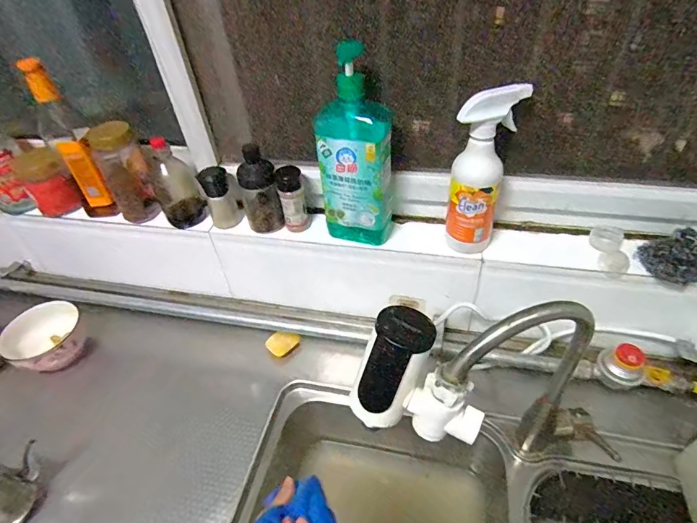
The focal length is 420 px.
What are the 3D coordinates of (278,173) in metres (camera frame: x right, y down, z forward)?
(-0.107, -0.135, 0.639)

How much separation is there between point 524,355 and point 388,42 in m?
0.493

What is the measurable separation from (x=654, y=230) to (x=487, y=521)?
0.517m

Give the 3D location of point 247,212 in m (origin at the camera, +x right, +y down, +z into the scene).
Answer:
(-0.168, -0.082, 0.692)

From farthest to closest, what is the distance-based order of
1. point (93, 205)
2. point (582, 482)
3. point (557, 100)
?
point (93, 205) → point (582, 482) → point (557, 100)

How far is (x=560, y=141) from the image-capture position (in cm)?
59.8

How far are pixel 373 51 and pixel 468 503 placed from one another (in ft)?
2.381

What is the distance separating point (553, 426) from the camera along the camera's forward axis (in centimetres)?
59.1

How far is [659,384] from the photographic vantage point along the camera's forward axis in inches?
22.48

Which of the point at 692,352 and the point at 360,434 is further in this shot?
the point at 360,434

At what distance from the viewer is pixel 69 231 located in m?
0.825

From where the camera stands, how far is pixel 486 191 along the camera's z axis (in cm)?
54.4

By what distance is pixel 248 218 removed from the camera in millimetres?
697

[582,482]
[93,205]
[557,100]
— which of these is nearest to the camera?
[557,100]

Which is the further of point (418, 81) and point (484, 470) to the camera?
point (484, 470)

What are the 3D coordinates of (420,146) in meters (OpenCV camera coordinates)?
(0.110, -0.175, 0.635)

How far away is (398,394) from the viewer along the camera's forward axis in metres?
0.433

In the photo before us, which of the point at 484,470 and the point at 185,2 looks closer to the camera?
the point at 185,2

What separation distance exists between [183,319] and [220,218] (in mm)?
289

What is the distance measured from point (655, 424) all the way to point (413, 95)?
1.976ft

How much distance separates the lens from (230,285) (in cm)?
79.6

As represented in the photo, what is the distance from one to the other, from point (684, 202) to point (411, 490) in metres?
0.619

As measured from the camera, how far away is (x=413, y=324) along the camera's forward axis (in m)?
0.432
